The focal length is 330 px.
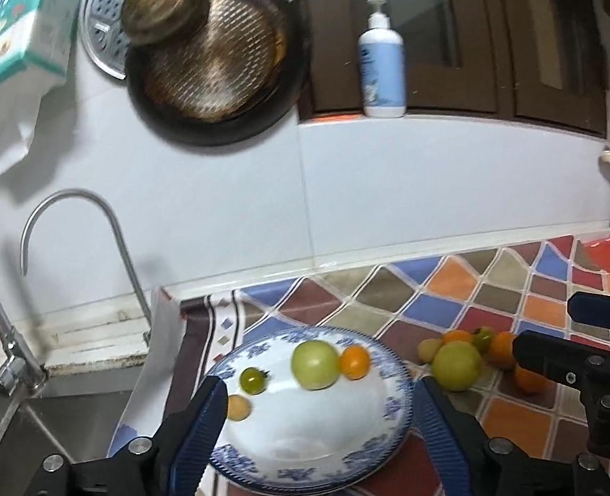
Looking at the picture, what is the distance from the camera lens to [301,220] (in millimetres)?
453

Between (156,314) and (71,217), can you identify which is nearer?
(156,314)

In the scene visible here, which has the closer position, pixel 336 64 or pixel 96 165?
pixel 96 165

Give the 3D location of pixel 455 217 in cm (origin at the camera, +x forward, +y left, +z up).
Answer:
(48.1, -23.7, 5.5)

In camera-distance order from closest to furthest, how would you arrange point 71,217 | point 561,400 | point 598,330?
point 561,400 → point 598,330 → point 71,217

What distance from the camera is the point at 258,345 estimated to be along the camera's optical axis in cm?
37.7

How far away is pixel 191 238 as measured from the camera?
1.439ft

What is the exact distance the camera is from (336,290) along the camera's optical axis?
45.9cm

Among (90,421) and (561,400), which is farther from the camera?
(90,421)

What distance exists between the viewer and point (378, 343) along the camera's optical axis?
34.7 cm

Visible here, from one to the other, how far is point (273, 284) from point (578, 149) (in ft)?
2.097

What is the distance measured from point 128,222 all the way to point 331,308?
31.4cm

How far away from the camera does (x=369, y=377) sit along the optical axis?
0.311 m

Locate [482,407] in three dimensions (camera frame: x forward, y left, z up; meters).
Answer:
(0.251, -0.170, -0.147)

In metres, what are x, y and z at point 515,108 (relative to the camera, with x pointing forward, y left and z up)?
(0.493, -0.392, 0.286)

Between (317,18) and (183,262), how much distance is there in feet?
1.370

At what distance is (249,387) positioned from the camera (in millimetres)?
303

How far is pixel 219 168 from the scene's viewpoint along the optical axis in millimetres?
411

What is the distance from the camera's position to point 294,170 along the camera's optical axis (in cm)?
42.6

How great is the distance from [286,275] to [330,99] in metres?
0.273

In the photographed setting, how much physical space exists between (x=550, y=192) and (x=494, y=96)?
0.209 metres

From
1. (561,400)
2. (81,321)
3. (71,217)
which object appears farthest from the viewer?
(81,321)
